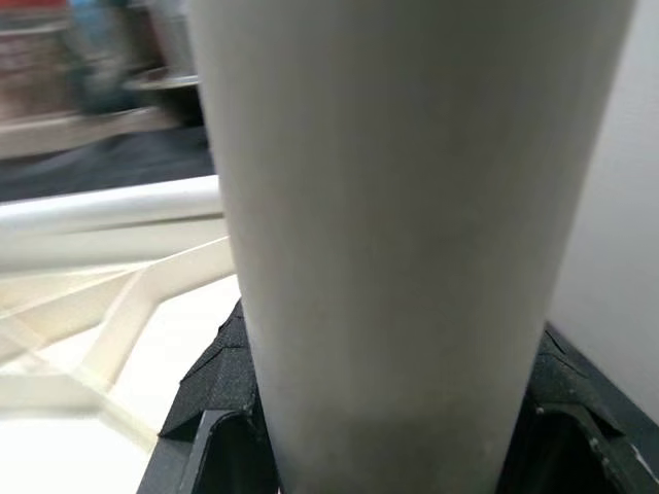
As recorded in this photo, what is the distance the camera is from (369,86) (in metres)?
0.039

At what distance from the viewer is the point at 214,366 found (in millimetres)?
67

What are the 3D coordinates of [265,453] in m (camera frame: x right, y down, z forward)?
(-0.010, 0.032, 0.064)

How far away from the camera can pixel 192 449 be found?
5.6cm

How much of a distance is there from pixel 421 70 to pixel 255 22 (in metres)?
0.016

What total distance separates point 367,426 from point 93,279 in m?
0.294

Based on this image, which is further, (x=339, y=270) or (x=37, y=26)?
(x=37, y=26)

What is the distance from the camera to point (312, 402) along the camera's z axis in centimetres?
5.4

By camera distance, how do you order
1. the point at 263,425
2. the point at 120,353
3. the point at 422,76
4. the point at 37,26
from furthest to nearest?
1. the point at 37,26
2. the point at 120,353
3. the point at 263,425
4. the point at 422,76

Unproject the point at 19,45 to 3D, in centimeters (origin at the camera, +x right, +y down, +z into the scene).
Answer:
(-63.6, -40.4, 85.6)

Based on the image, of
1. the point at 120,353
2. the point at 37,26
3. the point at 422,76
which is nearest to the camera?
the point at 422,76

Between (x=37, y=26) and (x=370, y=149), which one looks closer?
(x=370, y=149)

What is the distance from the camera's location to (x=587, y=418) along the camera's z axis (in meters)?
0.058

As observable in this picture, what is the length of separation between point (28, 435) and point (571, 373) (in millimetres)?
225

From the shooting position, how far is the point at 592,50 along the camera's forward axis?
39 millimetres

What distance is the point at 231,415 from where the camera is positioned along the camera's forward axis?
5.9 cm

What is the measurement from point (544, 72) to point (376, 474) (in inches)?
2.08

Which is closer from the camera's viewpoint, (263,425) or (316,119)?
(316,119)

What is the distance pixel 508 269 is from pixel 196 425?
0.048m

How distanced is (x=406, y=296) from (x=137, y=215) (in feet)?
0.955

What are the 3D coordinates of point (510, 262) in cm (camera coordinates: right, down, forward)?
(2.1, 0.2, 4.9)

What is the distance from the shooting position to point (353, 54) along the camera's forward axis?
3.8 centimetres

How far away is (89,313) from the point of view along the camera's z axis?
10.52 inches
